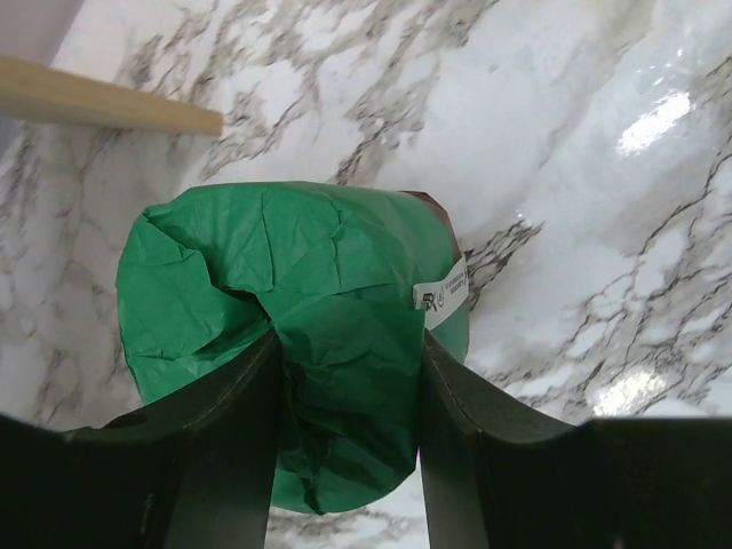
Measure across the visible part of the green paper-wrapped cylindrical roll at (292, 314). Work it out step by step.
Actual size ≈ 9.5 cm
Opposite edges: (292, 182), (292, 510)
Size in the image = 510 − 182 = 328 px
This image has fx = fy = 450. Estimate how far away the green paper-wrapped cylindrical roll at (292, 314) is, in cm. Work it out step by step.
Distance from the camera = focal length × actual size / size in the image = 450 × 9.5 / 328 = 13.0 cm
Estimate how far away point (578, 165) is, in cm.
21.2
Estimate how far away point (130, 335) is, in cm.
15.0
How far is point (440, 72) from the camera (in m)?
0.231
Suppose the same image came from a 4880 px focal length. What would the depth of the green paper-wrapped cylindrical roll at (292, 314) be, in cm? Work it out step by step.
Distance from the camera = focal length × actual size / size in the image = 4880 × 9.5 / 328 = 141.3 cm
